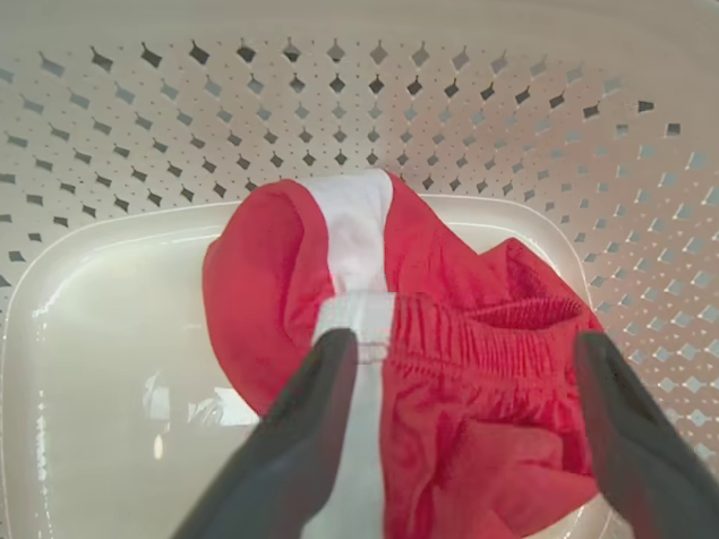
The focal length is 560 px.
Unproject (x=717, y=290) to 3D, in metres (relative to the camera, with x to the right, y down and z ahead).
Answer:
(0.100, 0.006, 0.138)

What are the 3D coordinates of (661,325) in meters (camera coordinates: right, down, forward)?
(0.097, 0.018, 0.162)

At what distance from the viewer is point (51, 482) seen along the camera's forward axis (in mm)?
233

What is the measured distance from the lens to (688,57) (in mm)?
132

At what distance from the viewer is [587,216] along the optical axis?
0.197 meters

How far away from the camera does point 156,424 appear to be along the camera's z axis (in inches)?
9.28

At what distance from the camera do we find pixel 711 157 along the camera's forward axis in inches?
5.39

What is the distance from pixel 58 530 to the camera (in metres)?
0.228

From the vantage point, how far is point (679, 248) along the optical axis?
0.153 m

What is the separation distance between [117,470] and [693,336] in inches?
8.59

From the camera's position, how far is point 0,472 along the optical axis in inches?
8.98

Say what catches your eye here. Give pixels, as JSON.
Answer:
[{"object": "red cloth", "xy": [478, 402]}]
